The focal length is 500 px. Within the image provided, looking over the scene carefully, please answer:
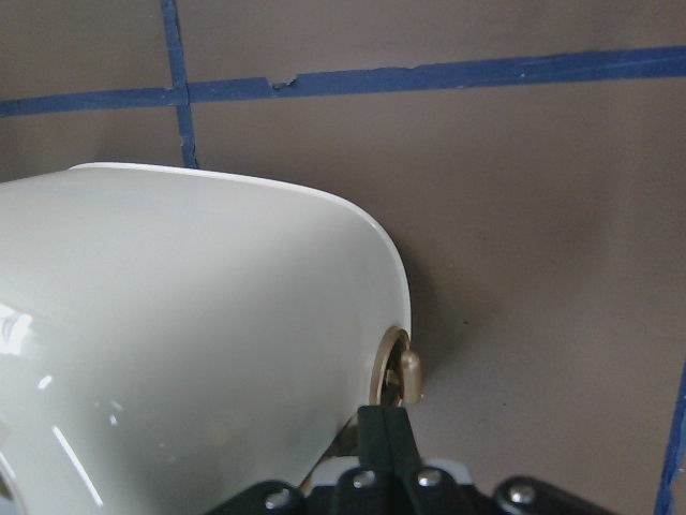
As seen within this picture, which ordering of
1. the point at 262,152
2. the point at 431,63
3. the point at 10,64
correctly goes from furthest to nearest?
the point at 10,64 > the point at 262,152 > the point at 431,63

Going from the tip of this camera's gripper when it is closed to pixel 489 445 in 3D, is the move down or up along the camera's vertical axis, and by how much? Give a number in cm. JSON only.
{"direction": "down", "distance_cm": 3.5}

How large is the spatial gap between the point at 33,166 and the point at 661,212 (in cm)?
36.2

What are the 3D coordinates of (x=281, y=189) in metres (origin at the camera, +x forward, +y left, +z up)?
(0.218, 0.030, 0.029)

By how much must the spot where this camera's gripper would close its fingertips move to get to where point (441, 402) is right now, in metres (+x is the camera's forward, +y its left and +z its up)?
(0.091, -0.035, -0.015)

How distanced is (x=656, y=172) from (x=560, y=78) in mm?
49

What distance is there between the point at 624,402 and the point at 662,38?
0.14 metres

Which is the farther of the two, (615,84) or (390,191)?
(390,191)

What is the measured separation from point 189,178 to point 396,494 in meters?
0.17

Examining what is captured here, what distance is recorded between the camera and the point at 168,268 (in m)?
0.14

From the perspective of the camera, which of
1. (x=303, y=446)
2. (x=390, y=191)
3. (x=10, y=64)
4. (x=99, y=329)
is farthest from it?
(x=10, y=64)

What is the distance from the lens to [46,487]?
111 mm

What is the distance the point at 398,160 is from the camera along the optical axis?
8.68 inches

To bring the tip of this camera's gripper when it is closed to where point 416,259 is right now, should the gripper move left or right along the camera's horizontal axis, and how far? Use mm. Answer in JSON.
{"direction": "right", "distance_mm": 20}

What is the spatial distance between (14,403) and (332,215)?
0.406 feet

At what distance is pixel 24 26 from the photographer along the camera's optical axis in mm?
294

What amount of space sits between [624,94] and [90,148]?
285 mm

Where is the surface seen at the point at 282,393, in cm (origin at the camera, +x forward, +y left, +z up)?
(14.5, 2.0, -4.1)

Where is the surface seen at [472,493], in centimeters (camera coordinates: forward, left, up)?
(11.4, -2.8, -5.5)

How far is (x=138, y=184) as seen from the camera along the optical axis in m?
0.22

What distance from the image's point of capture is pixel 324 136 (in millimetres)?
232

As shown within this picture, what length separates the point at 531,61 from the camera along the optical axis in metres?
0.19

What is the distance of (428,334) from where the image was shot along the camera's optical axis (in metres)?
0.24

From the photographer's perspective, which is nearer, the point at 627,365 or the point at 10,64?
the point at 627,365

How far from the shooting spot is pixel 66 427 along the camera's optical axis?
108 mm

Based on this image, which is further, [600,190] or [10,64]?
[10,64]

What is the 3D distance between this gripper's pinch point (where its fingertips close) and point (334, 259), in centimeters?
6.4
